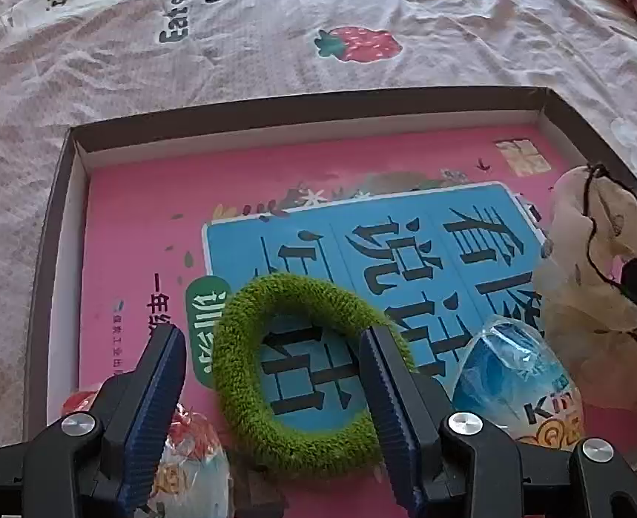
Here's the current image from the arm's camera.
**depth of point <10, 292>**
approximately 6.8 inches

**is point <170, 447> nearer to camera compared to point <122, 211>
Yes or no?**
yes

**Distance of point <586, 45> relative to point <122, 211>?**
approximately 19.1 inches

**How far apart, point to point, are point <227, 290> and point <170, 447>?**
approximately 3.6 inches

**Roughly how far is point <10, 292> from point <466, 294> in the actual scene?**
approximately 8.2 inches

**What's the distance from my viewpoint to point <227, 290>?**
approximately 7.5 inches

